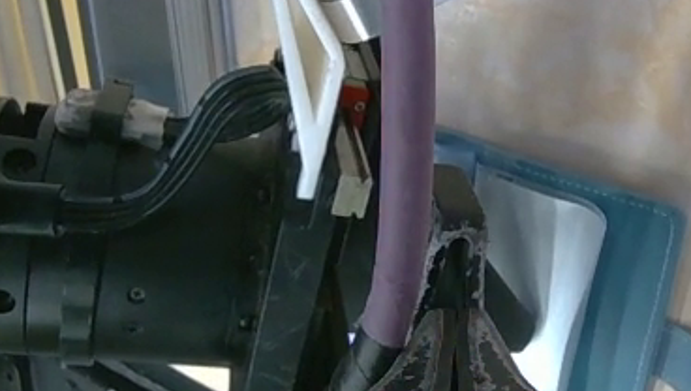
### What distance separates the spot at pixel (547, 38) from the spot at pixel (198, 42)?
(a) 53.3 centimetres
(b) 22.1 centimetres
(c) 14.2 centimetres
(d) 34.3 centimetres
(c) 14.2 centimetres

### how far away is the spot at pixel (15, 177) from the spot at pixel (528, 241)
(a) 8.5 centimetres
(b) 30.1 centimetres
(c) 16.0 centimetres
(d) 56.6 centimetres
(c) 16.0 centimetres

### How far away does the spot at pixel (547, 38) sit from the point where this was shot?
(a) 15.3 centimetres
(b) 67.8 centimetres
(c) 41.3 centimetres
(d) 25.2 centimetres
(d) 25.2 centimetres

### What's the depth of the spot at pixel (528, 241) in this frame?
(a) 27.2 centimetres
(b) 18.1 centimetres
(c) 12.1 centimetres
(a) 27.2 centimetres

### How far away does the spot at pixel (6, 339) sit from the point where this was shot?
(a) 8.4 centimetres
(b) 18.5 centimetres
(b) 18.5 centimetres

### distance from camera to the spot at pixel (198, 42)?
(a) 32.9 centimetres
(b) 16.2 centimetres
(a) 32.9 centimetres

### Am I right that the spot at pixel (322, 40) is closer to the camera than the spot at pixel (166, 226), or not?
(a) No
(b) Yes
(b) Yes

### How far is the spot at pixel (322, 40) from the spot at pixel (6, 339)?
(a) 19.5 centimetres
(b) 2.3 centimetres
(c) 9.6 centimetres
(d) 4.7 centimetres
(c) 9.6 centimetres

